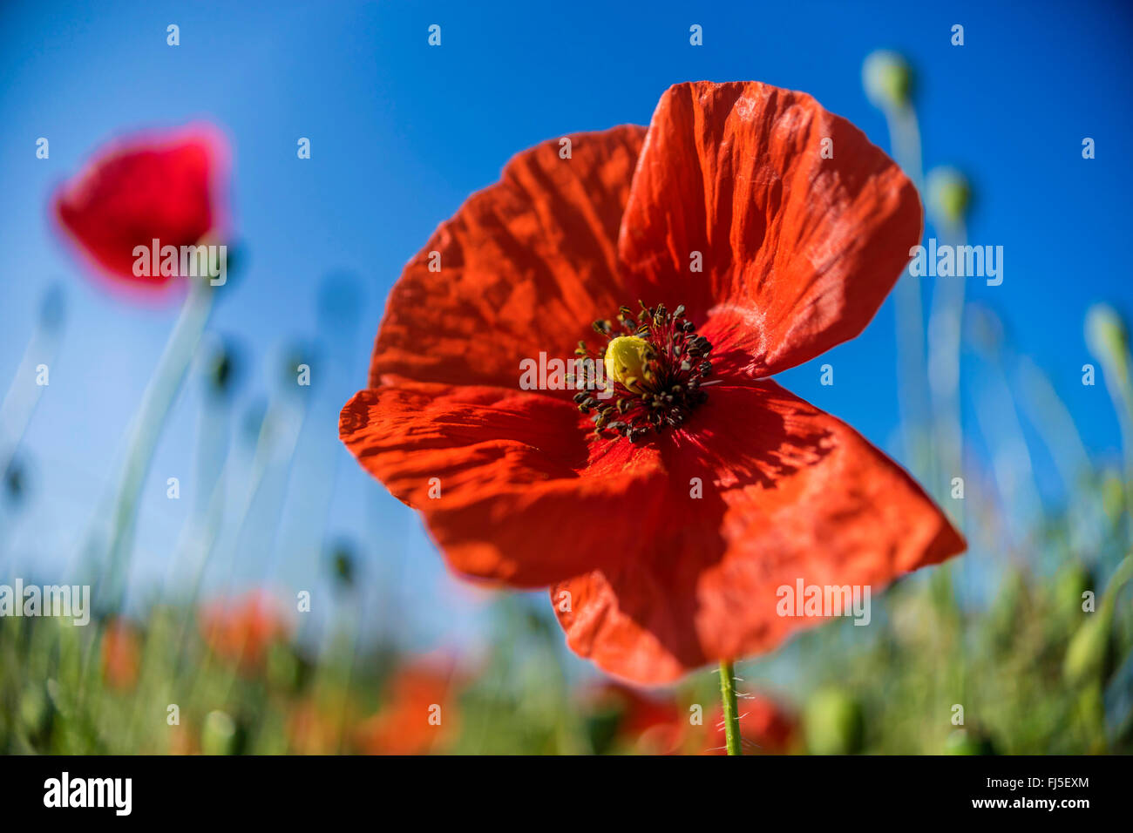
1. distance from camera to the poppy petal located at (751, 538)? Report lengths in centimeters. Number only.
10.7
